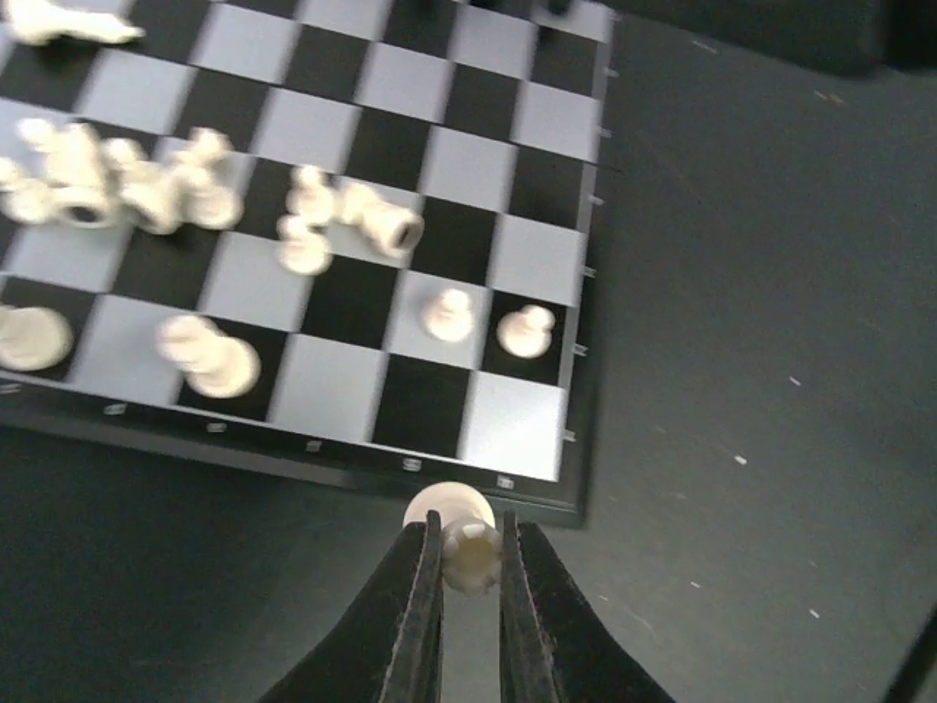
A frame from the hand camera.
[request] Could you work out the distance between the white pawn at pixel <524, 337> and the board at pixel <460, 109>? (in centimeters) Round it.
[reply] 10
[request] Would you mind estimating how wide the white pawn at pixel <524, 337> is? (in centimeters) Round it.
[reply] 2
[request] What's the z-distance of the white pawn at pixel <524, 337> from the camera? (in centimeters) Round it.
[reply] 20
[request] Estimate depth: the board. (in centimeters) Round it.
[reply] 23
